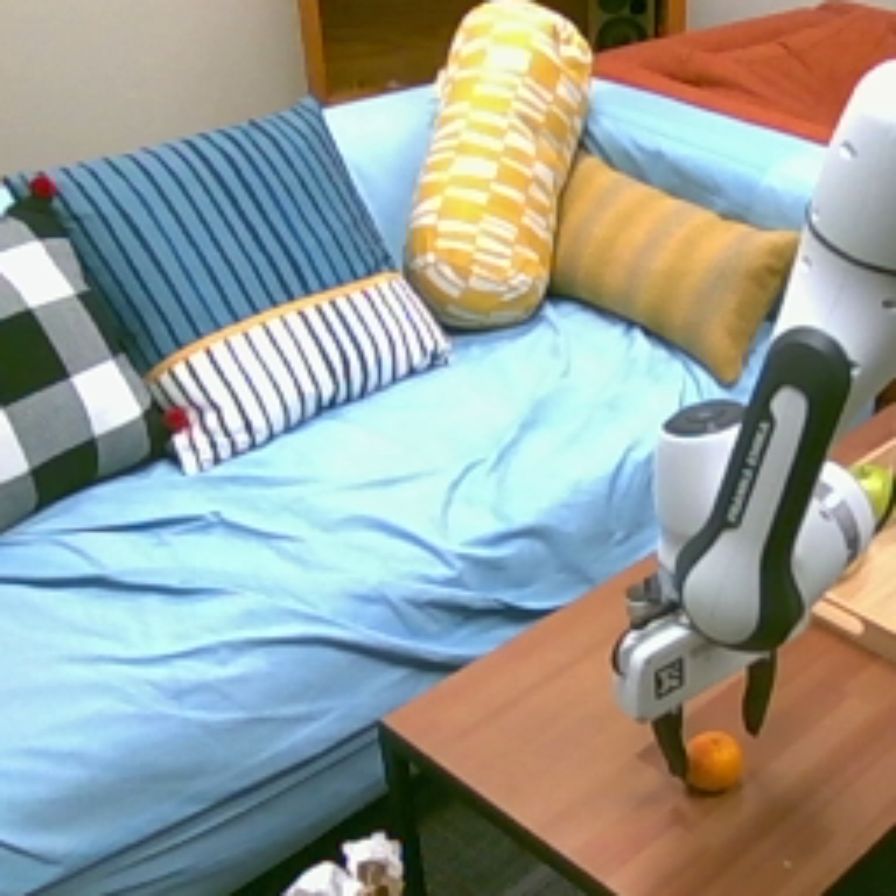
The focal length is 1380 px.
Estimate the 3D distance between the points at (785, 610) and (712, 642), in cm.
20.3
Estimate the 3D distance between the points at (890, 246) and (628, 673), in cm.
42.8
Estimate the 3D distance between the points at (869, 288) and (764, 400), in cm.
10.0
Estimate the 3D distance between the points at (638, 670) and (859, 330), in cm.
36.3
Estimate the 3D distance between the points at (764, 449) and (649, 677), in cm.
27.7
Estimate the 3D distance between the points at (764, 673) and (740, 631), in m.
0.260
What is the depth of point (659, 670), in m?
1.141
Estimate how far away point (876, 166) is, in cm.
84.3
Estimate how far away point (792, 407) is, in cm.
90.9
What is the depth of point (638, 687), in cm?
113.0
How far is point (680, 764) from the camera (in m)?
1.218
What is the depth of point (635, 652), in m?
1.122
